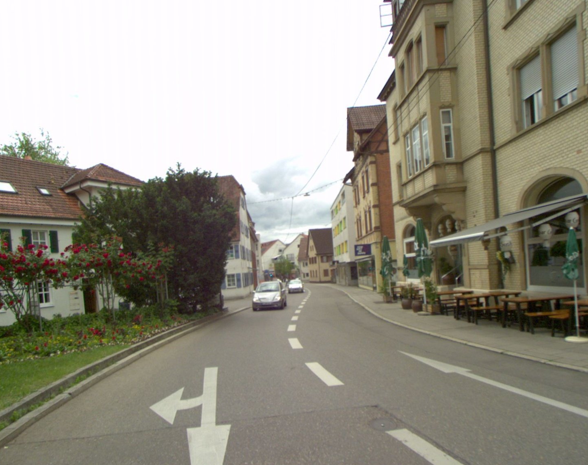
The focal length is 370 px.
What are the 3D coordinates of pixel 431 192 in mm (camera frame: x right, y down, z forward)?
(4794, -1324, 13846)

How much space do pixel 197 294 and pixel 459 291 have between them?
10.1m

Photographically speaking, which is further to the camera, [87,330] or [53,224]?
[53,224]

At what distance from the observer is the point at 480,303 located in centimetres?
1272

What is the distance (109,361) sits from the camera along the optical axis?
7034 millimetres

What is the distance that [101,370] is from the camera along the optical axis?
6428 mm

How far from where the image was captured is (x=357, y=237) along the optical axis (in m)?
38.4

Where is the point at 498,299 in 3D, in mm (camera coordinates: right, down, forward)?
(5889, 1998, 11034)

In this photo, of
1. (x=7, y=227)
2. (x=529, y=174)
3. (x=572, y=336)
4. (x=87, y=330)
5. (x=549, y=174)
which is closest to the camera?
(x=572, y=336)

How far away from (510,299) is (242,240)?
27230 mm

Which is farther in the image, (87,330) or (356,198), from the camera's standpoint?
(356,198)

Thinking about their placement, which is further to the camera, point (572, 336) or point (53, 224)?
point (53, 224)

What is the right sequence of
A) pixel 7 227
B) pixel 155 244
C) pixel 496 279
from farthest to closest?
pixel 7 227, pixel 155 244, pixel 496 279

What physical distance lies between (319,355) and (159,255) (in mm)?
8004

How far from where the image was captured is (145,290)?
14.1 metres

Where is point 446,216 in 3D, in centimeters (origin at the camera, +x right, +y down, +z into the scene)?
(595, -53, 1544)

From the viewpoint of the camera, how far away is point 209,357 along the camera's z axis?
821 centimetres

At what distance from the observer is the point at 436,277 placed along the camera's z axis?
16.4m

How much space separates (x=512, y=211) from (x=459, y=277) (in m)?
5.08

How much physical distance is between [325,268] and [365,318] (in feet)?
194

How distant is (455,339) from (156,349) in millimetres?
7535

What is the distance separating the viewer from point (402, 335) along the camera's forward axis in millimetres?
10404

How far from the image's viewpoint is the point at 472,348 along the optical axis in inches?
323
